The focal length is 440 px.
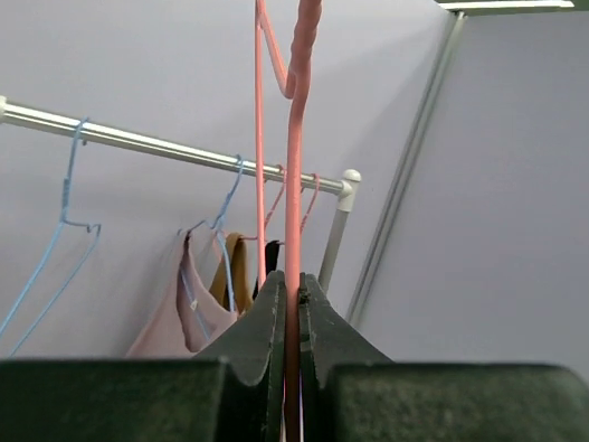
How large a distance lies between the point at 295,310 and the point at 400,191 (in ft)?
3.231

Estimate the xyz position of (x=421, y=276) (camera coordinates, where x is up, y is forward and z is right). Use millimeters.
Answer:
(-129, 996, 294)

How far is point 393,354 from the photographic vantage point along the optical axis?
1028 mm

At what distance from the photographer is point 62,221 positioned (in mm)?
612

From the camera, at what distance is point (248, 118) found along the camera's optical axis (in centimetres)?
75.4

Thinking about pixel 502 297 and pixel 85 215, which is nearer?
pixel 85 215

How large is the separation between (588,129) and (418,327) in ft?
1.721

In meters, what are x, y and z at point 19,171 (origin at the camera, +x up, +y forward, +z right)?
(0.064, 0.574, -0.360)

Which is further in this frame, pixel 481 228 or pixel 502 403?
pixel 481 228

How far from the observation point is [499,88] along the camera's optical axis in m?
0.913

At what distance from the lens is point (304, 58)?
124 mm

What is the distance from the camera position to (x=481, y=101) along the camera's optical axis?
93.9cm

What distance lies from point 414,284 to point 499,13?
0.622 m

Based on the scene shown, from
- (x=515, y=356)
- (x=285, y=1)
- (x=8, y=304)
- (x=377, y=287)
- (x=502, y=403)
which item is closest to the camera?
(x=502, y=403)

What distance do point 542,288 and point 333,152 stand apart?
481 mm

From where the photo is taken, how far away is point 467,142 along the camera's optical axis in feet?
3.119

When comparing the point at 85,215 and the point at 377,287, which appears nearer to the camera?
the point at 85,215

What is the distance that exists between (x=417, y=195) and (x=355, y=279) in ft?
0.847

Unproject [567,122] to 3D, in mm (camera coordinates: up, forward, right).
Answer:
(185, 808, 514)

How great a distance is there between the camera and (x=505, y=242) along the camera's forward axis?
865mm

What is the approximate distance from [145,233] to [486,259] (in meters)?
0.666

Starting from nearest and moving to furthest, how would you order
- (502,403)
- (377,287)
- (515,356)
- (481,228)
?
(502,403)
(515,356)
(481,228)
(377,287)

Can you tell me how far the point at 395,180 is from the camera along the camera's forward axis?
1058mm
